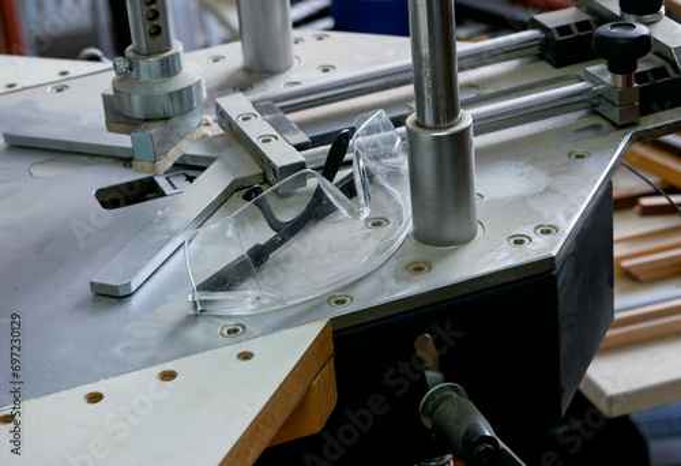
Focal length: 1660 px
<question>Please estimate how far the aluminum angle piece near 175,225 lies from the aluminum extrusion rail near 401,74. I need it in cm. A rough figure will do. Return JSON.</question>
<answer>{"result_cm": 28}</answer>
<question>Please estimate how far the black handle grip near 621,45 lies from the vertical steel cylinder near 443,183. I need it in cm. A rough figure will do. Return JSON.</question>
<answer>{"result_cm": 22}</answer>
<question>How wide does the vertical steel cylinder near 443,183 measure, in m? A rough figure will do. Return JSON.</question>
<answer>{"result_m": 0.04}</answer>
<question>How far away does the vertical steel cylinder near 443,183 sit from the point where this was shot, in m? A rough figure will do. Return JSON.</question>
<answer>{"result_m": 1.16}</answer>
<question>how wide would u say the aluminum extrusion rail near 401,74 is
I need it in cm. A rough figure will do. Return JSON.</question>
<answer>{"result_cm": 2}</answer>
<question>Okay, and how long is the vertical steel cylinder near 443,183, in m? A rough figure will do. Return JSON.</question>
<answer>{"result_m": 0.08}</answer>
